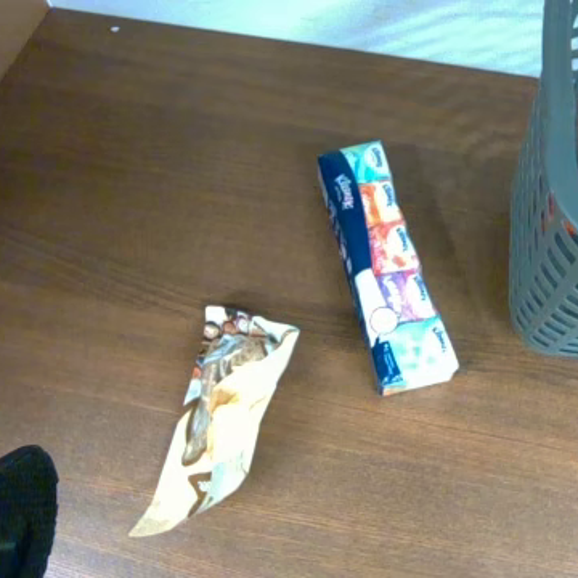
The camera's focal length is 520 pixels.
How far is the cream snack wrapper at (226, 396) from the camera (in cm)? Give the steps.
Real span ~ 18.3 cm
Edges: (185, 518), (254, 316)
Span in pixels = sqrt((254 - 185)**2 + (518 - 316)**2) = 213 px
Distance from the camera = focal length * real span / span in pixels = 520 * 18.3 / 213 = 44.7 cm
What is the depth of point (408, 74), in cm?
69.7
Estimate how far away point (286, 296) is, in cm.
56.0
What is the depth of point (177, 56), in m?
0.707
